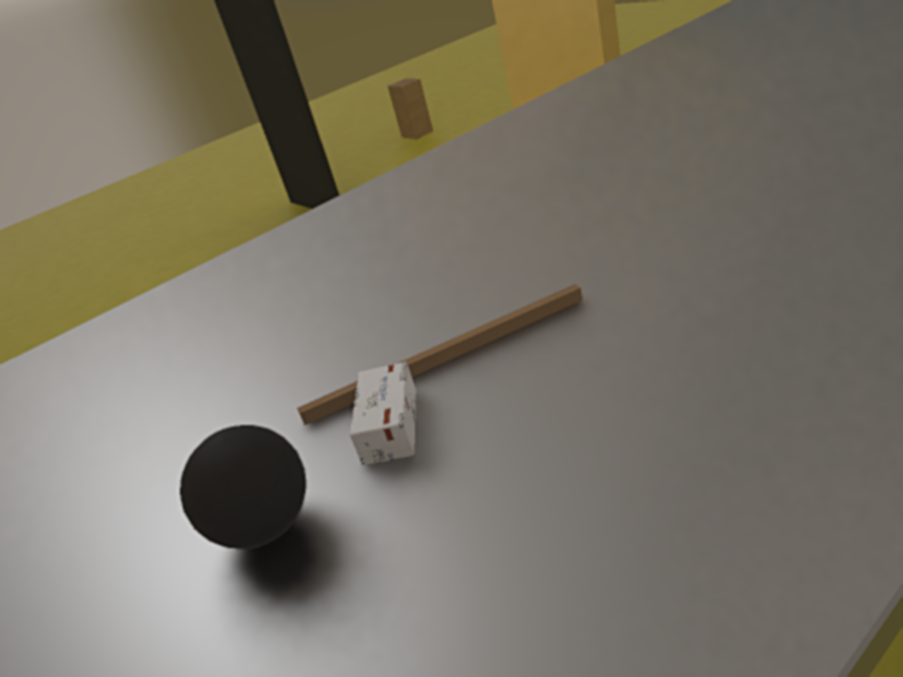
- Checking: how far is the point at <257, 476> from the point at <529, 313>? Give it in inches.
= 9.5
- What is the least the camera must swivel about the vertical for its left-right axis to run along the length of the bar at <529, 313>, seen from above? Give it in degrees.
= 24
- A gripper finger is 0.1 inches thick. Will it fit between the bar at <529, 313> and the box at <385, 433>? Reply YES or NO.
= YES.
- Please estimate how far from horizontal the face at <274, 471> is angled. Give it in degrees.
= 62
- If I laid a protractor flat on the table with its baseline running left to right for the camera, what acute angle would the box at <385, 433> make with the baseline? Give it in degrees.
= 88
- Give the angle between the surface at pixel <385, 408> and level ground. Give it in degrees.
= 0
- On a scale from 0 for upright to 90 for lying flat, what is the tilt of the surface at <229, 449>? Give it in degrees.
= 73
